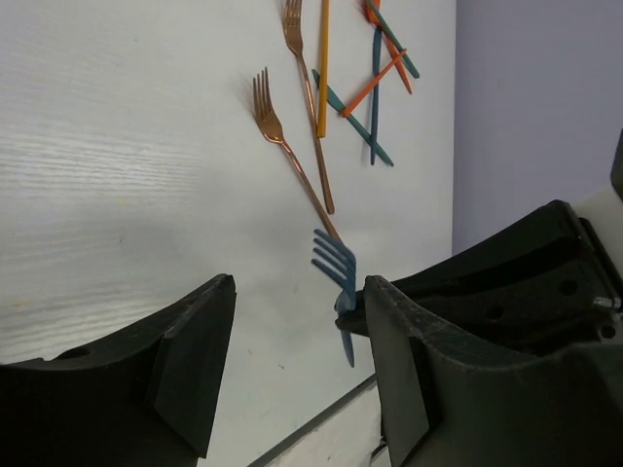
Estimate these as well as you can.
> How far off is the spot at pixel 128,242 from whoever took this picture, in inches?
8.6 inches
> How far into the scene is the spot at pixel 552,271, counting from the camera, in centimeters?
16.9 centimeters
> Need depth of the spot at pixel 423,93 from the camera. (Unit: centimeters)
60.2 centimeters
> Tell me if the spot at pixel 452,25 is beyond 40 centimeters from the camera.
yep
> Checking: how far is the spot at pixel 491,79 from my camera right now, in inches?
30.0 inches
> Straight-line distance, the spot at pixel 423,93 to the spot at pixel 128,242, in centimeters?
53.0 centimeters
